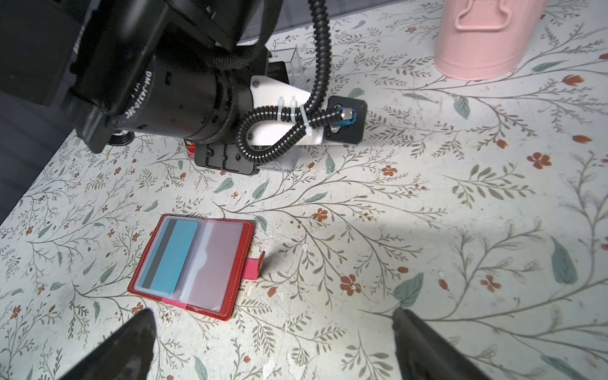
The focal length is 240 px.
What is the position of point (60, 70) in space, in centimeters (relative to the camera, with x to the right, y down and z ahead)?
(-9.5, -4.4, 8.3)

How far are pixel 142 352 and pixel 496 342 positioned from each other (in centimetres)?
23.6

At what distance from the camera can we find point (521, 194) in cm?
24.4

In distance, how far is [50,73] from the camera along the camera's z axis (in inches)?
3.20

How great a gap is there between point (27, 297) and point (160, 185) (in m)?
0.261

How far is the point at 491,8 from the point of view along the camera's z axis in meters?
0.252

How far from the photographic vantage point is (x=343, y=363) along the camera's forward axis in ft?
0.695

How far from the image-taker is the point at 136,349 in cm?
7.6

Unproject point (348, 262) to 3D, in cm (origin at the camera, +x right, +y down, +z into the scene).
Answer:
(4.3, 6.7, 25.1)

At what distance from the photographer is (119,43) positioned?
103mm

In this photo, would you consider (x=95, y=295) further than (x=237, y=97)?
Yes

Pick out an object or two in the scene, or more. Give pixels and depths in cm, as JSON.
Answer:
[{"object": "light-blue credit card", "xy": [170, 257], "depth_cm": 29.0}, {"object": "card holder", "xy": [201, 266], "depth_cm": 28.0}]

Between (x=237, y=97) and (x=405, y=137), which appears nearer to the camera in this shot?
(x=237, y=97)

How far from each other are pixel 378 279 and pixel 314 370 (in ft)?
0.308

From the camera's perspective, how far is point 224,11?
4.35 inches

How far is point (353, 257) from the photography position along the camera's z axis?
0.827ft

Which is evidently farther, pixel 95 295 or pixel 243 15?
pixel 95 295

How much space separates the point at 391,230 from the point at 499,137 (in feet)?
0.478
